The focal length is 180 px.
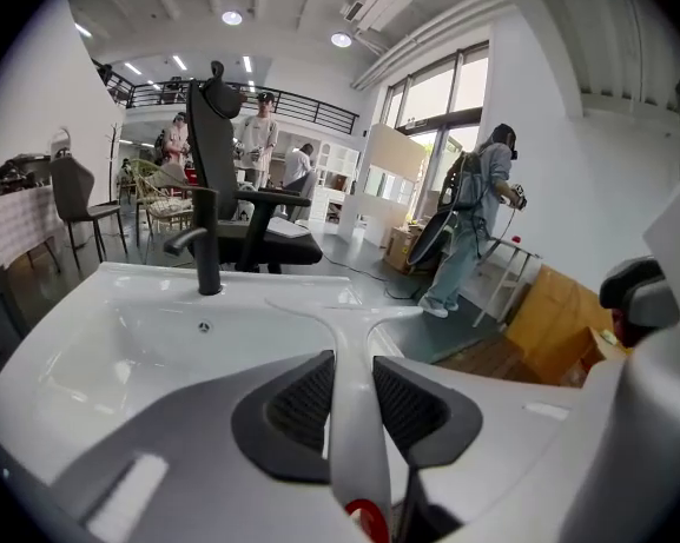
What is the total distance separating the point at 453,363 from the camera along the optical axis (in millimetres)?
1006

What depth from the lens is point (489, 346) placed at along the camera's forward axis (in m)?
1.19

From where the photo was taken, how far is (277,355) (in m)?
0.23

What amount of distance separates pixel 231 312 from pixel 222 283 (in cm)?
8.9

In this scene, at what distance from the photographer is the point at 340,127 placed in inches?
193.77

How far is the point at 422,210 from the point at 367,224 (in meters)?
1.09

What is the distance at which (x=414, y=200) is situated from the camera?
10.246 ft

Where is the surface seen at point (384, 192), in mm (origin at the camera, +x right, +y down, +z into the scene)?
(773, -1390, 2889)

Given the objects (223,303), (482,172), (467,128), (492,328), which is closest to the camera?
(223,303)

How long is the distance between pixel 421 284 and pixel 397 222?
4.926 feet

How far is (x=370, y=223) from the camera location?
3.29 metres

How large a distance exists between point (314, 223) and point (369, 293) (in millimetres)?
2827

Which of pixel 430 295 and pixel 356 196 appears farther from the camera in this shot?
pixel 356 196

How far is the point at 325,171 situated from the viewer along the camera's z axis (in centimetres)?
407.0

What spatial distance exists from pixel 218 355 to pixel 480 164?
4.710 ft

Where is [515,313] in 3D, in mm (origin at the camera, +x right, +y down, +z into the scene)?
(1832, 457, 1348)

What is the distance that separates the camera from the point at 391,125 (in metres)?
3.91

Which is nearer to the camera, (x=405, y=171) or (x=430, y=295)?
(x=430, y=295)

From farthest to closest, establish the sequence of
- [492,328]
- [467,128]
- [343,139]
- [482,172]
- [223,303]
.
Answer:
[343,139]
[467,128]
[492,328]
[482,172]
[223,303]

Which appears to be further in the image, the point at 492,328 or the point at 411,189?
the point at 411,189

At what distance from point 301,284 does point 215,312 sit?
0.19 meters

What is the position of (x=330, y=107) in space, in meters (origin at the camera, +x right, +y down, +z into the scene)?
(-0.388, -5.314, 4.536)

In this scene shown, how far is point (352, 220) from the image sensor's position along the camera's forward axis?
288.6 cm
